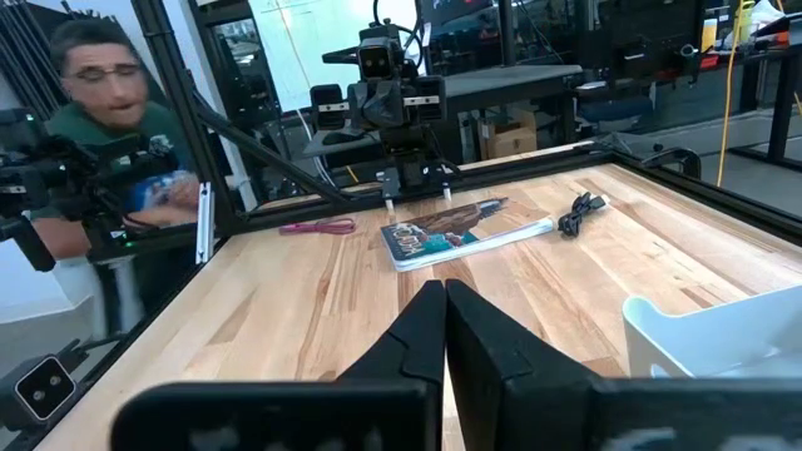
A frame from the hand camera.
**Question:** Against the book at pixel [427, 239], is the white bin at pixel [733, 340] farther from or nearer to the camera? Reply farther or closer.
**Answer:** closer

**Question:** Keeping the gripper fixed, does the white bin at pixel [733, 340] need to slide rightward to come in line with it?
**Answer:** no

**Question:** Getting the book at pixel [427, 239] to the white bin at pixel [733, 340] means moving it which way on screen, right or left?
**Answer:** right

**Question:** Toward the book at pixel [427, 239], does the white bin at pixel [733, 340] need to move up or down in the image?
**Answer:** up

